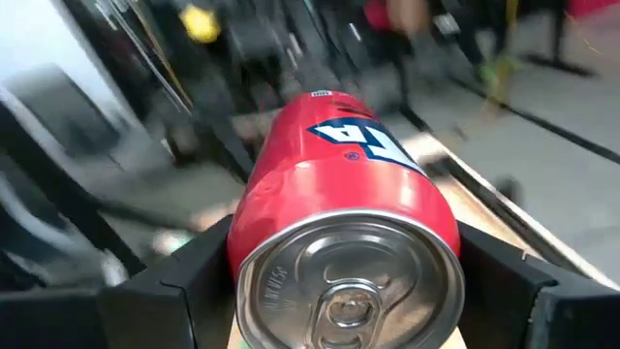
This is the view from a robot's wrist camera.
Between pixel column 521, row 262 and pixel column 347, row 106, the one that comes first in depth is pixel column 521, row 262.
Along the camera's viewing axis, pixel column 383, row 114 is 2.94m out.
From the viewpoint of this photo, pixel column 155, row 61 is 3.05m away.
Depth comparison of pixel column 604, row 227 and pixel column 474, row 96: the farther is pixel column 474, row 96.
From the viewpoint of this photo, pixel column 136, row 112 is 3.23m away.
